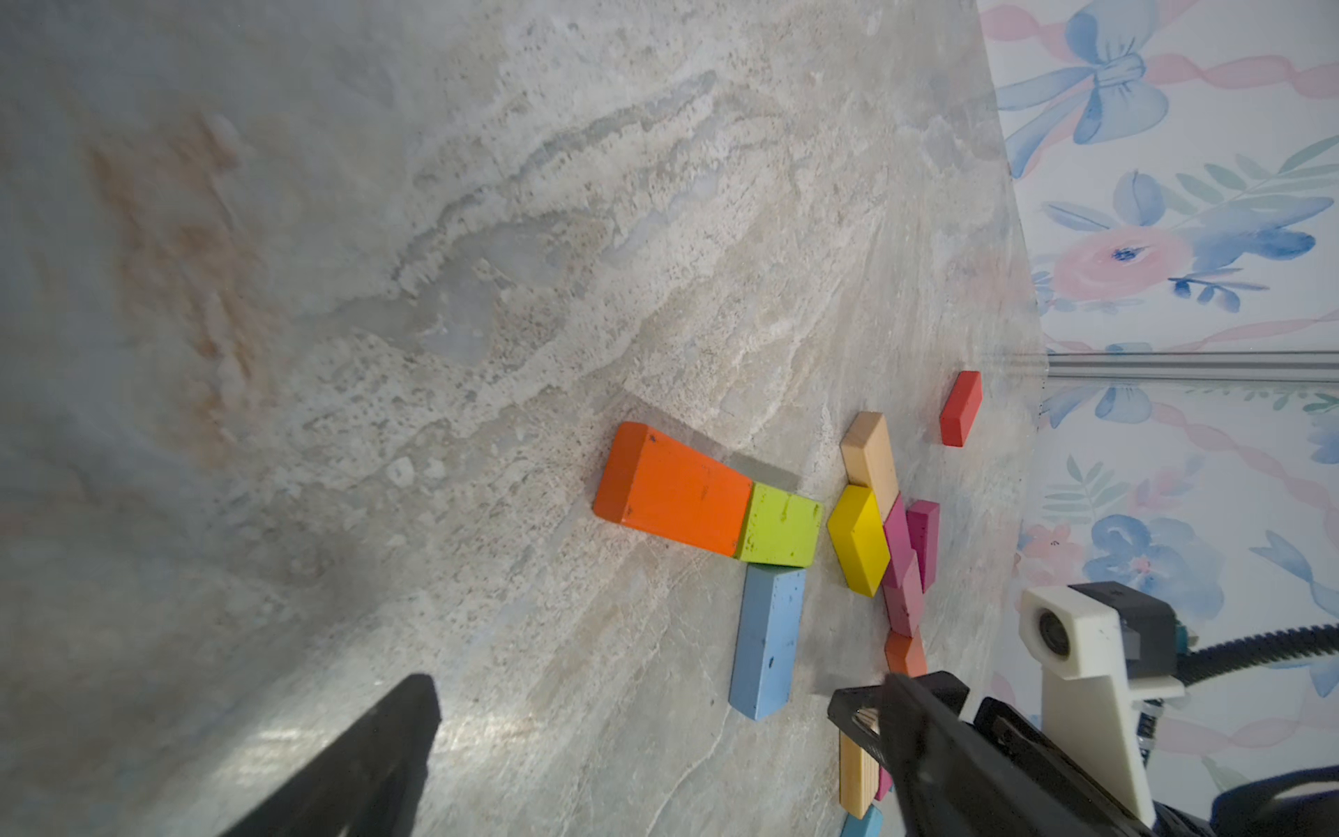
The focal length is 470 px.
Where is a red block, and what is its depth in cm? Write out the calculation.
Position in the image: (964, 399)
Endpoints: (946, 445), (976, 371)
Size in the image = sqrt((976 - 946)**2 + (445 - 371)**2) = 80 px
True size ~ 6.4 cm
Distance from the camera = focal length * true size / size in the image = 470 * 6.4 / 80 = 37.6 cm
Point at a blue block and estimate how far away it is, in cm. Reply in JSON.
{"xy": [774, 585], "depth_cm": 19.9}
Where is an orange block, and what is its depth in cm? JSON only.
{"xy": [667, 492], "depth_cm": 14.6}
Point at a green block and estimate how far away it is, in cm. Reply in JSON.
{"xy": [783, 521], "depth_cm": 19.4}
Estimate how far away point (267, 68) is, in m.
0.086
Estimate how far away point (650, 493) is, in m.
0.142
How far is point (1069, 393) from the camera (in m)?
0.734
